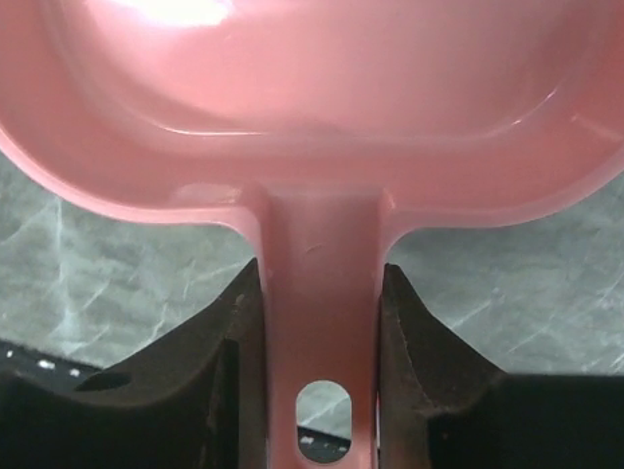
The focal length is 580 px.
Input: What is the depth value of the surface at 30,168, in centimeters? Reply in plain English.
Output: The camera sees the surface at 30,168 at a depth of 11.5 centimeters.
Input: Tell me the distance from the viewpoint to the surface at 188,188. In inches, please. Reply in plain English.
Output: Looking through the camera, the surface at 188,188 is about 5.0 inches away.
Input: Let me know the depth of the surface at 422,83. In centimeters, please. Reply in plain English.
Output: The range from the camera to the surface at 422,83 is 14.1 centimeters.
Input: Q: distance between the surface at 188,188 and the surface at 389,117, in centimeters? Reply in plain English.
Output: A straight line from the surface at 188,188 to the surface at 389,117 would be 5.3 centimeters long.
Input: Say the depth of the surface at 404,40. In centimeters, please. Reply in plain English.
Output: The surface at 404,40 sits 13.8 centimeters from the camera.
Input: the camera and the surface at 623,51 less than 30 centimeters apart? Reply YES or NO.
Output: YES
